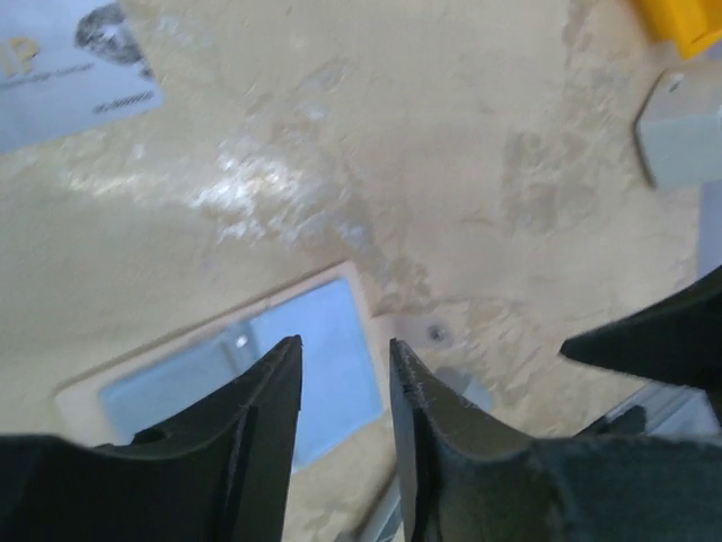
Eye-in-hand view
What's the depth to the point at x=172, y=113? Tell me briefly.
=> Looks like 0.199 m.
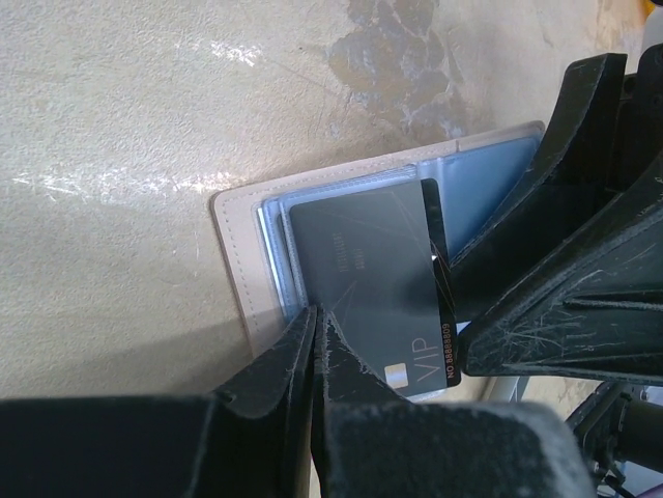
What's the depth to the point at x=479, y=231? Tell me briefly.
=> Looks like 0.168 m.
